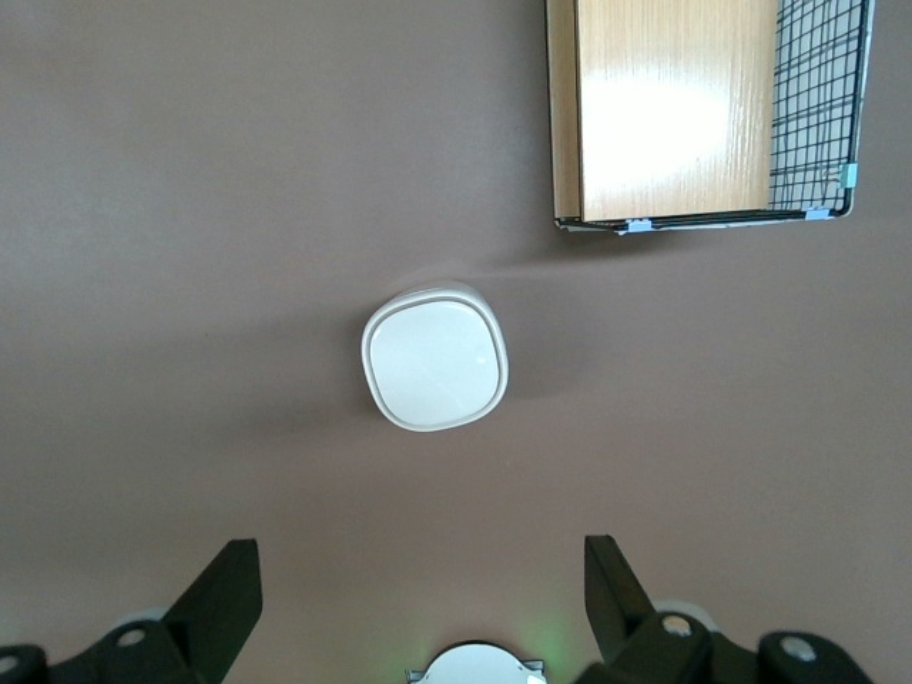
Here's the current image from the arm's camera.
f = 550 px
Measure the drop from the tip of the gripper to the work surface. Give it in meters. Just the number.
0.504
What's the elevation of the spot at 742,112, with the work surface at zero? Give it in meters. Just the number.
0.147
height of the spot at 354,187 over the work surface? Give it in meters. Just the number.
0.000
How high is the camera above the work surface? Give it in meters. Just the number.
0.644
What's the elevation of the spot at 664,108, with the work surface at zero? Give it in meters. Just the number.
0.146
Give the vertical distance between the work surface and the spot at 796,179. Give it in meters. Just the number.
0.188
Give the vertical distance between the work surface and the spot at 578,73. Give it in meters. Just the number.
0.147
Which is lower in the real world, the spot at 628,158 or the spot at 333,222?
spot at 333,222
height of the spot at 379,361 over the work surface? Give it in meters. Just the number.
0.140
